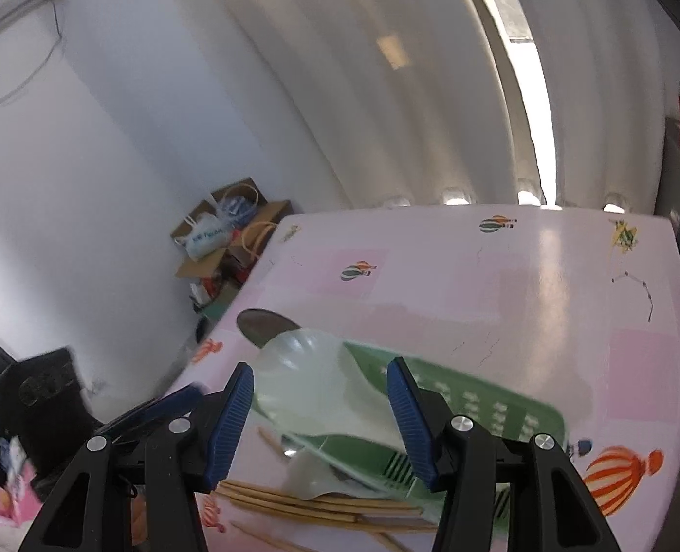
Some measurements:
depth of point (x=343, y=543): 18.5 cm
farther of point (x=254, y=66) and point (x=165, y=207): Point (x=165, y=207)
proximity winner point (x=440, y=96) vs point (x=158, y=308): Point (x=440, y=96)
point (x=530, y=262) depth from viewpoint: 30.8 cm
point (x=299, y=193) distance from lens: 117.0 cm
